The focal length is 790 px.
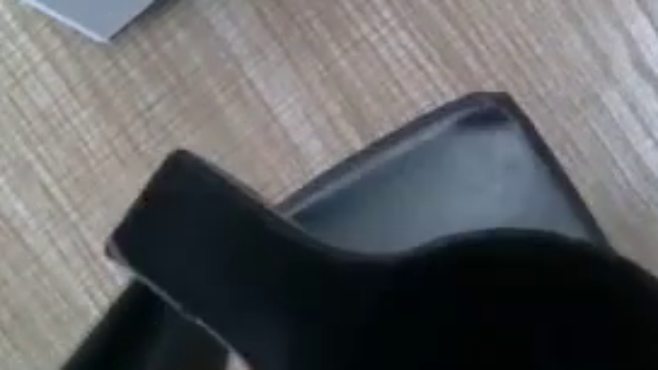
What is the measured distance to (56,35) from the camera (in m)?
0.169

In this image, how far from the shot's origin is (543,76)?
14.9 cm

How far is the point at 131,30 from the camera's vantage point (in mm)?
167

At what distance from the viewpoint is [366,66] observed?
6.14 inches

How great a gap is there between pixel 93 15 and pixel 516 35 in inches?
3.24

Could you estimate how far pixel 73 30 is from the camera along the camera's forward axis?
16.8 cm

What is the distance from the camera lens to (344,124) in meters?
0.157

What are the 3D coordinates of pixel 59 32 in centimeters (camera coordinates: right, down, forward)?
(-5.2, -3.0, 16.9)

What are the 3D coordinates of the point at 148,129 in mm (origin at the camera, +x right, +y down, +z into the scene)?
(-35, -11, 165)

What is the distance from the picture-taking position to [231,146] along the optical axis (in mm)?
161

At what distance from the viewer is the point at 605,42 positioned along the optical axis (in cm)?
14.7

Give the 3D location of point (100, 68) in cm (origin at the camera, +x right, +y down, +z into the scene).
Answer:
(-4.4, -2.2, 16.7)

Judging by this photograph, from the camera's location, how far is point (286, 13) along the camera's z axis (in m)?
0.159

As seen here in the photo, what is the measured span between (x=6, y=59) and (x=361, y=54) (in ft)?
0.235

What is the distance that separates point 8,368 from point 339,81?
9.1 cm

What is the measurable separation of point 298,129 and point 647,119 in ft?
0.220

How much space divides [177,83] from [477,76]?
0.059 meters
